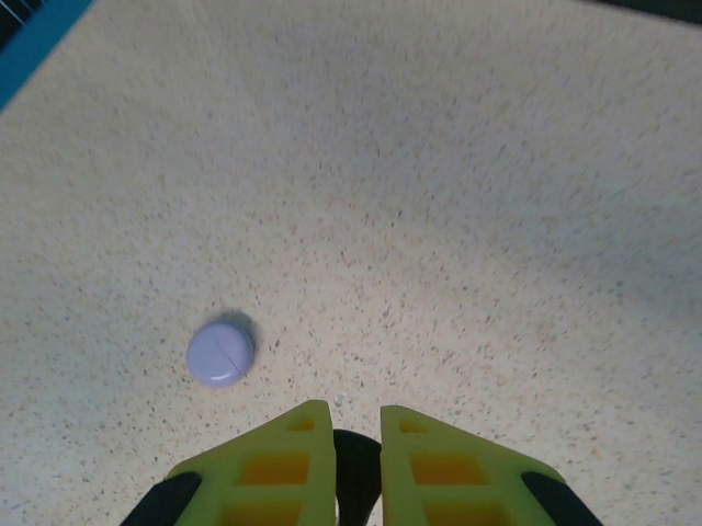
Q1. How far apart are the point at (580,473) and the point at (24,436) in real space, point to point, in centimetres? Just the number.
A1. 41

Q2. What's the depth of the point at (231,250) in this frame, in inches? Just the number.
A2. 14

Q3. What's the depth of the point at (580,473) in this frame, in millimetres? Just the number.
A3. 275

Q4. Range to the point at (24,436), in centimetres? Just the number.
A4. 33

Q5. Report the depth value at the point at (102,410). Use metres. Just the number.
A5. 0.33

